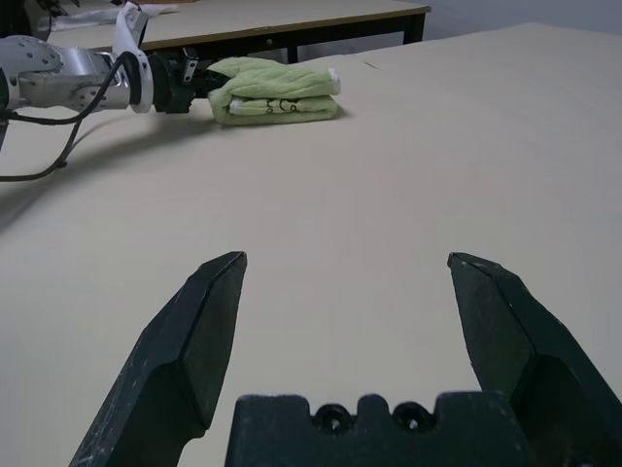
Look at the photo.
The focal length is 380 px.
Can you tell me which is farther away, point (384,387) or point (304,426)?
A. point (304,426)
B. point (384,387)
-> B
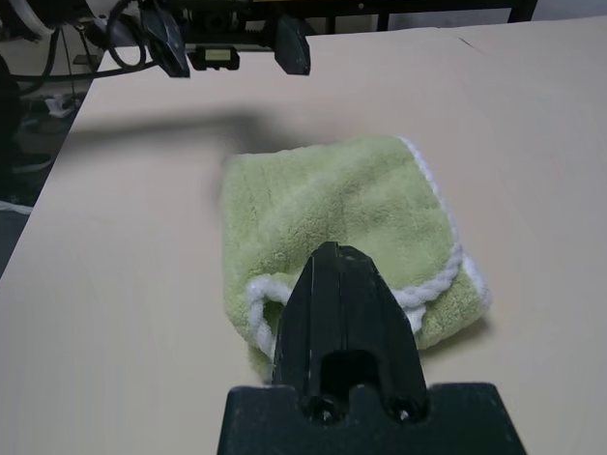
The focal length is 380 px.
Can you tell me which is farther away, point (583,238) or point (147,70)?
A. point (583,238)
B. point (147,70)
-> B
